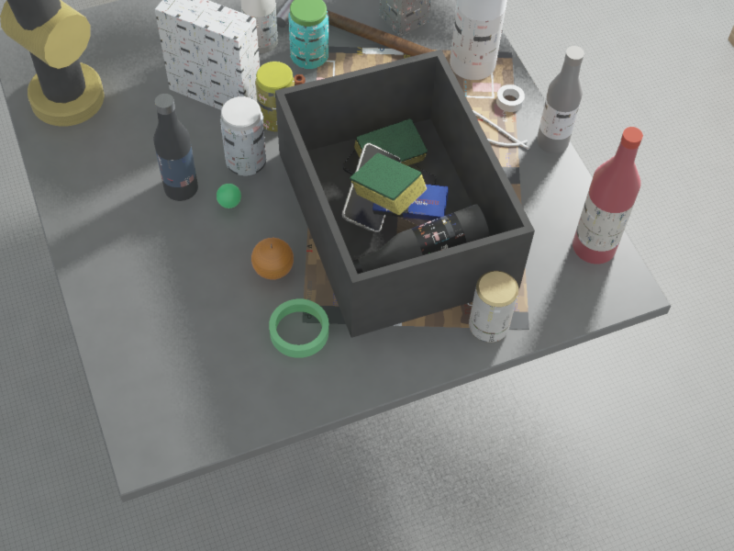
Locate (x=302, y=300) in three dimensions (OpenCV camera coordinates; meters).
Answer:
(-0.106, 0.041, 1.857)

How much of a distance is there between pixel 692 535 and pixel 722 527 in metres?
0.07

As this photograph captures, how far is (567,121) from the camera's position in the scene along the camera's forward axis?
6.527 ft

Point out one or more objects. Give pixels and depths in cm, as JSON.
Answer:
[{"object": "jar", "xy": [308, 33], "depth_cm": 207.0}]

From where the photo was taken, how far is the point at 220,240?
1947 mm

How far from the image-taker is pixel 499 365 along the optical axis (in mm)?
1832

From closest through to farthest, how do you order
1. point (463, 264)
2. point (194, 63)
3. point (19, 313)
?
point (463, 264) < point (194, 63) < point (19, 313)

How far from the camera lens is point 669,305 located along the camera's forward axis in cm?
189.8

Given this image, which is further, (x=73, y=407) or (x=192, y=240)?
(x=73, y=407)

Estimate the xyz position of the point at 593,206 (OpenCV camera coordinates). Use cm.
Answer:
(36.4, -11.1, 182.5)

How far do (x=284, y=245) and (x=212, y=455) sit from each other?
1.201 ft

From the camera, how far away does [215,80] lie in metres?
2.03

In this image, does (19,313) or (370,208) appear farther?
(19,313)

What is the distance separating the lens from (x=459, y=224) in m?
1.83

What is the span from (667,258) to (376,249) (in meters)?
1.13

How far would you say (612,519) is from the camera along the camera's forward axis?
2441 millimetres

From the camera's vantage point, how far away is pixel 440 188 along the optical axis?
6.162 feet

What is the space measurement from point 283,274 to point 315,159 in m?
0.27
